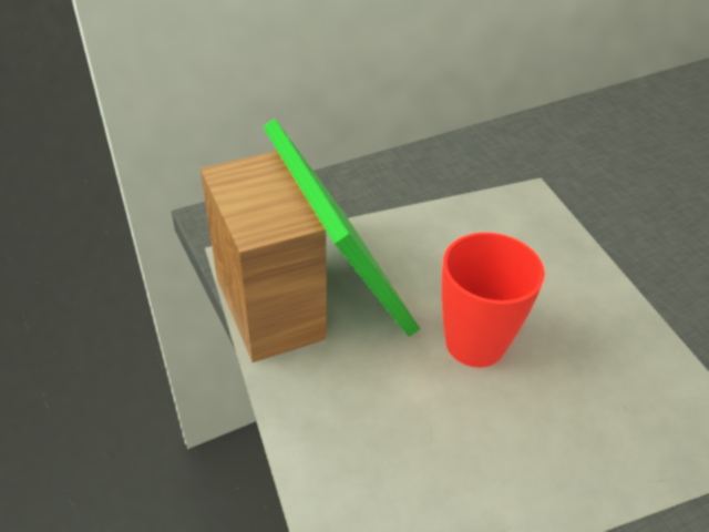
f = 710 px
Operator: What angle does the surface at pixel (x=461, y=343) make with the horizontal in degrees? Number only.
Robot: 80
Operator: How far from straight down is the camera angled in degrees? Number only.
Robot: 45
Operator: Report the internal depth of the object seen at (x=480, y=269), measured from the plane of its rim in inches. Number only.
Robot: 3.2
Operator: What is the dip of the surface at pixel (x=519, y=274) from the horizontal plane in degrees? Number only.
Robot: 84
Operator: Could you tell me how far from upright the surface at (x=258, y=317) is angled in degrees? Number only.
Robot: 0
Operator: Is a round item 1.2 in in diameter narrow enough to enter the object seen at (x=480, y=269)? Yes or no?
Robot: Yes
